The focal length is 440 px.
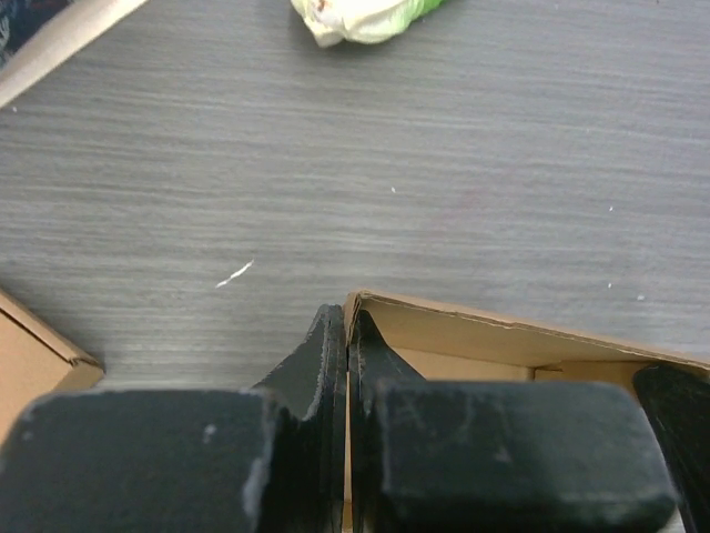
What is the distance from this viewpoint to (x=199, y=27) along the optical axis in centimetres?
30.5

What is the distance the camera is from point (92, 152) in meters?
0.26

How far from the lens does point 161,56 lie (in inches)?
11.54

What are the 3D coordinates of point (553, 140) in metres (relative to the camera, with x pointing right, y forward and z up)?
(0.143, 0.313, 0.093)

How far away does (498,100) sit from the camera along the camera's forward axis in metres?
0.32

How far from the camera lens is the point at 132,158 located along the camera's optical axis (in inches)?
10.43

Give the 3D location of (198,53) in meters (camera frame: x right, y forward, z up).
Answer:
(-0.109, 0.298, 0.148)

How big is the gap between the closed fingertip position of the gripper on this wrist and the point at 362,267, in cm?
11.4

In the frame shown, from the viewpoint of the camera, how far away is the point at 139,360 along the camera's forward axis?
8.93 inches

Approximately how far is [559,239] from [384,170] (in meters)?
0.12

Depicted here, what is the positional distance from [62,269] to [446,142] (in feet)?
0.81

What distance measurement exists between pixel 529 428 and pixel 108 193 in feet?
0.92

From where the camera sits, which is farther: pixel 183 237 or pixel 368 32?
pixel 368 32

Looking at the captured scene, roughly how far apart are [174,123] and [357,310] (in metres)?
0.21

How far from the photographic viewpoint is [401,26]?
288 millimetres

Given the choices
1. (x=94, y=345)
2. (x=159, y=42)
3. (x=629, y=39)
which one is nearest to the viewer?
(x=94, y=345)

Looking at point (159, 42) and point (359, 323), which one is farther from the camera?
point (159, 42)

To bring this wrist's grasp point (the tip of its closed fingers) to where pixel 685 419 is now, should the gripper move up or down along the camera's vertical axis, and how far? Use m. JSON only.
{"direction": "down", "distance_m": 0.032}

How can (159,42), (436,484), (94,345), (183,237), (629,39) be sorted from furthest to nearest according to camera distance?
(629,39) → (159,42) → (183,237) → (94,345) → (436,484)

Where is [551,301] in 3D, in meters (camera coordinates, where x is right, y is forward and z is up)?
(0.122, 0.270, -0.020)

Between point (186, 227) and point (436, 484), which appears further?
point (186, 227)

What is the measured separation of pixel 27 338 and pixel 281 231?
13.5 centimetres

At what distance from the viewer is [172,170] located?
0.27 metres

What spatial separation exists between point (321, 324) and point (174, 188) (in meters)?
0.18

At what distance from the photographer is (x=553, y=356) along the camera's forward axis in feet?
0.63

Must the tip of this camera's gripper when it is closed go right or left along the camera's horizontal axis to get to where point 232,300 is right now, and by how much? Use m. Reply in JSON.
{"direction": "left", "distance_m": 0.066}

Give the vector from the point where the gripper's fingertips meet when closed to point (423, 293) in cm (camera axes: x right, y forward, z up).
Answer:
(4.3, 11.1, 0.3)
